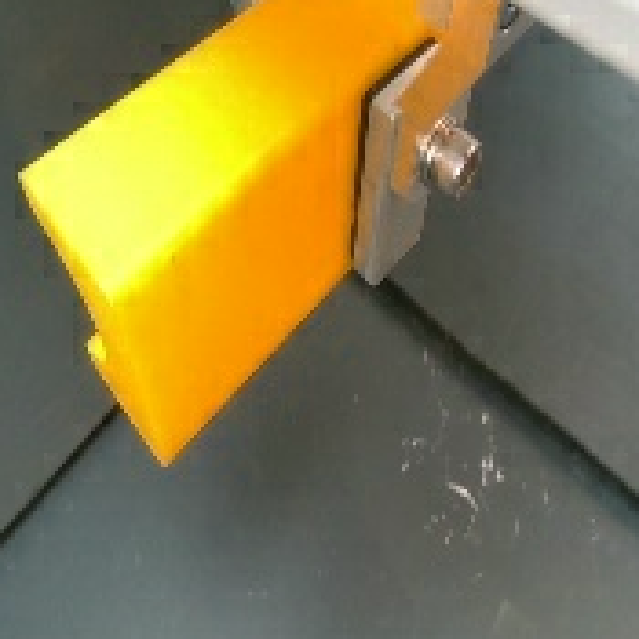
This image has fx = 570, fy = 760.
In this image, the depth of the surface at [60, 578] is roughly 22.3 centimeters.
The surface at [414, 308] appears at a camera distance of 28.0 centimeters.
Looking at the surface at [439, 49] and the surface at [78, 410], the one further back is the surface at [78, 410].
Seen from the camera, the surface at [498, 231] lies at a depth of 25.2 centimeters.
